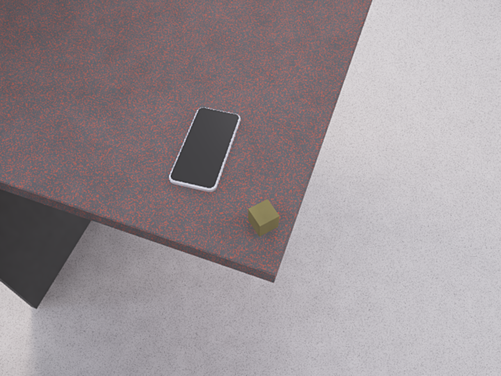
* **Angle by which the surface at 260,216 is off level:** 0°
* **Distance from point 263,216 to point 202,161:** 0.13m
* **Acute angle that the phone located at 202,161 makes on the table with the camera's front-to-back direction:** 14°
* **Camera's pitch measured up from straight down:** 32°
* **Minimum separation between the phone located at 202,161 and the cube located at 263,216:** 0.07m
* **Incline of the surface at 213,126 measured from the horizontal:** 0°
